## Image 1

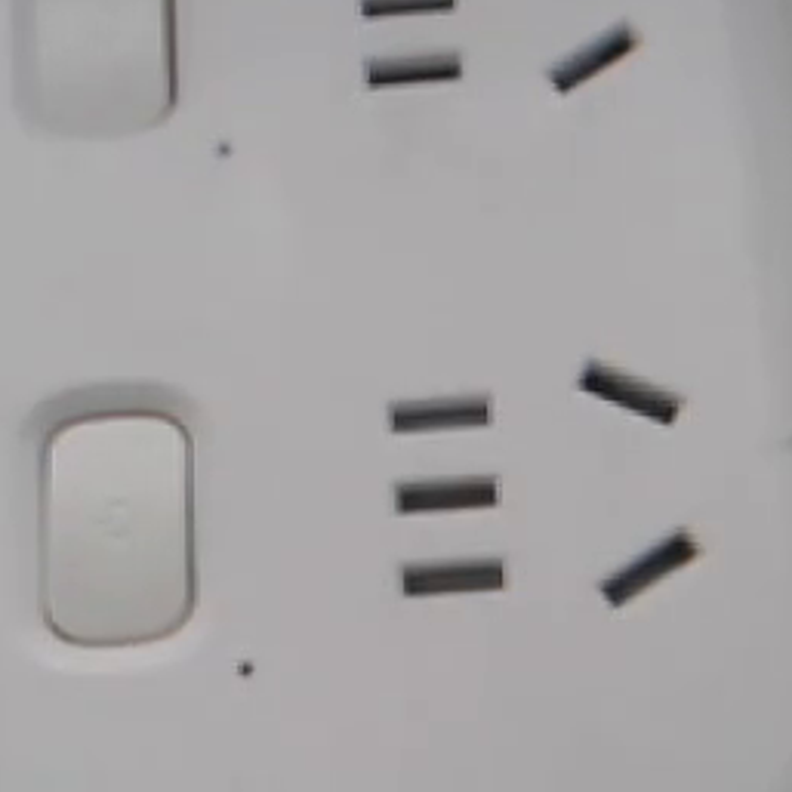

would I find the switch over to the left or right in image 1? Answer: left
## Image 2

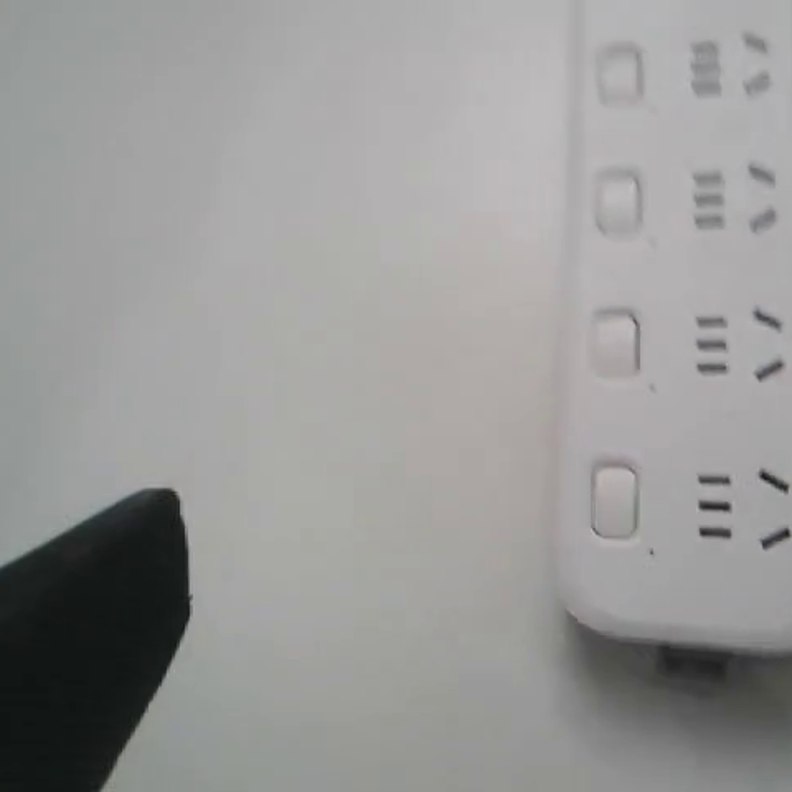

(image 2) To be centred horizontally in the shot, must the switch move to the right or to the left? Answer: left
